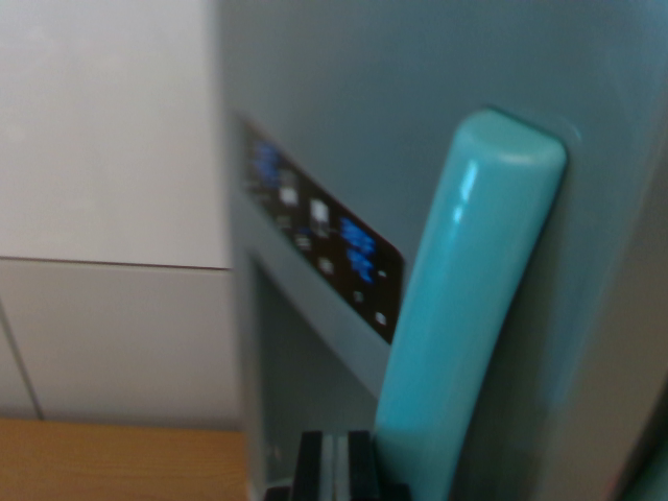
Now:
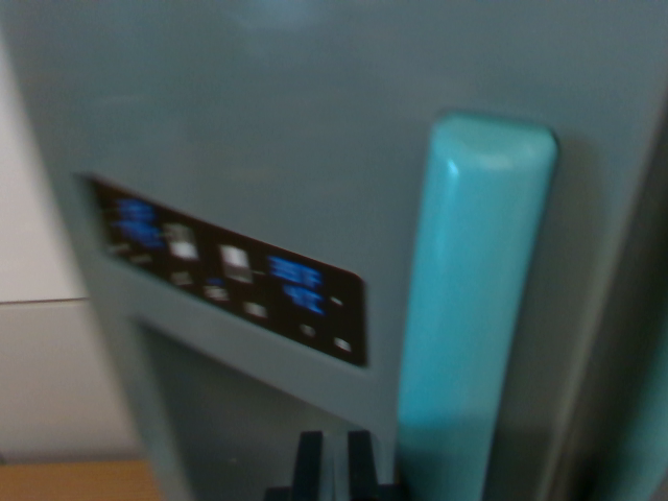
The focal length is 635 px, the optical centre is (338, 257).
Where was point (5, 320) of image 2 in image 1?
[81, 279]
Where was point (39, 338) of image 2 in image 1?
[109, 299]
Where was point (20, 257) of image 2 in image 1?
[107, 219]
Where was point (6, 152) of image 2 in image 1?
[113, 118]
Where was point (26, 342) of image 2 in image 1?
[97, 302]
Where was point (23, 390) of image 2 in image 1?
[85, 349]
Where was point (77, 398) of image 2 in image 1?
[134, 361]
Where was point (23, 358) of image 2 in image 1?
[91, 317]
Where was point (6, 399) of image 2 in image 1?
[67, 356]
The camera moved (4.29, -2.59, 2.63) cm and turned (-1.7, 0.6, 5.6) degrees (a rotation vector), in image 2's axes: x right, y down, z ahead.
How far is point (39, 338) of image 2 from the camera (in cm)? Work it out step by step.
Match in image 1: (109, 299)
Lens distortion: small
With the camera's turn undone = (109, 299) rotated by (1.7, -0.6, -5.6) degrees = (106, 303)
Shift in x = 106 - 39 = 67 px
Pixels from centre = 106 - 338 = -232 px
Depth = (focal length × move right - pixels from centre × move ahead) / shift = (635 × 4.29 - (-232) × 2.63) / 67 = (2724.15 - (-610.16)) / 67 = 3334.31 / 67 = 49.8 cm
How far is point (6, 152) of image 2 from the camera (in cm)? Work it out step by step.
Match in image 1: (113, 118)
Lens distortion: small
With the camera's turn undone = (113, 118) rotated by (1.7, -0.6, -5.6) degrees = (90, 121)
Shift in x = 90 - 6 = 84 px
Pixels from centre = 90 - 338 = -248 px
Depth = (focal length × move right - pixels from centre × move ahead) / shift = (635 × 4.29 - (-248) × 2.63) / 84 = (2724.15 - (-652.24)) / 84 = 3376.39 / 84 = 40.2 cm
